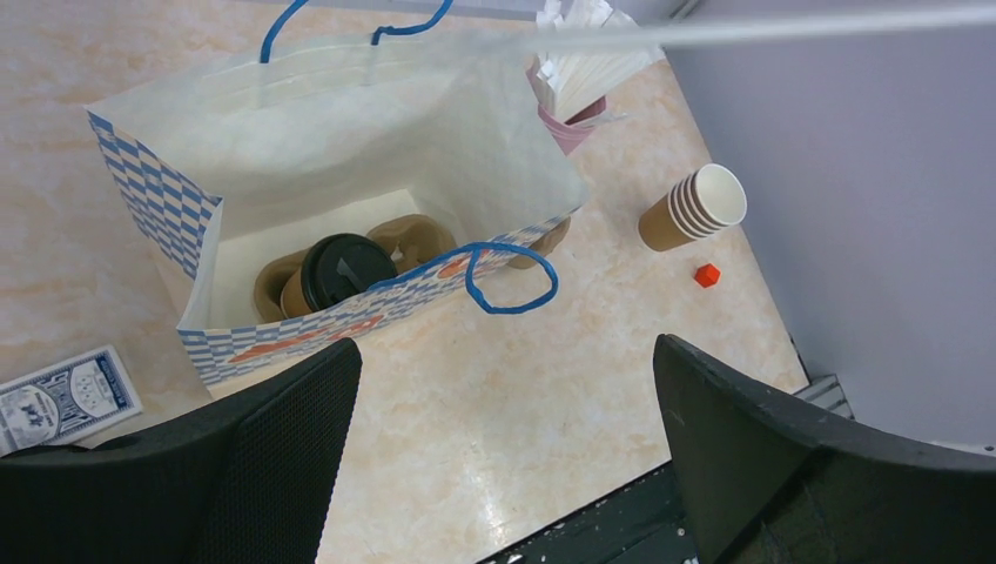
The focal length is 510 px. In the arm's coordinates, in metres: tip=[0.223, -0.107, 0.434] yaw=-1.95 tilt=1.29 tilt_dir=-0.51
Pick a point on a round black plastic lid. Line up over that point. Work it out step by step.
Round black plastic lid: pixel (347, 263)
Going straight down, the gripper lands at: (331, 450)
Gap right in the picture ~ -0.022 m (measured in the arm's xy plane; from this camera angle, the point appears right of the landing spot)
Gap up in the picture ~ 0.142 m
Picture right, in the arm's axes = (cos(yaw), sin(yaw)) = (cos(-1.95), sin(-1.95)) = (-0.370, -0.929)
Picture up, in the arm's axes = (-sin(yaw), cos(yaw)) = (0.929, -0.370)
Move = gap right * picture right + gap up * picture up = -0.022 * (-0.370, -0.929) + 0.142 * (0.929, -0.370) = (0.140, -0.032) m
Target = tip + move = (0.223, -0.107) + (0.140, -0.032) = (0.363, -0.139) m
Length of the move = sqrt(0.140**2 + (-0.032)**2) = 0.144 m
Lined up already (within 0.02 m)? 0.144 >= 0.02, so no
